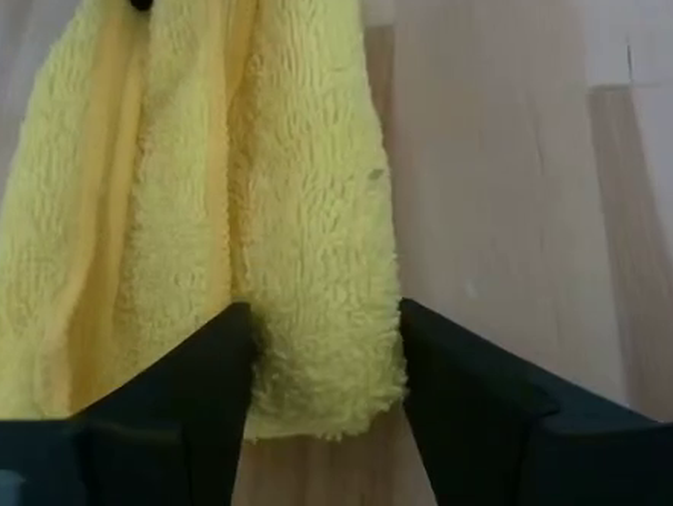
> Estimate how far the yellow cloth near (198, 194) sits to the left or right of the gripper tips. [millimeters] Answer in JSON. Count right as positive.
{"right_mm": -28}
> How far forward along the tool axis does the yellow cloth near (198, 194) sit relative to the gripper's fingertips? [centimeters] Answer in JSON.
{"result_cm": 1.7}
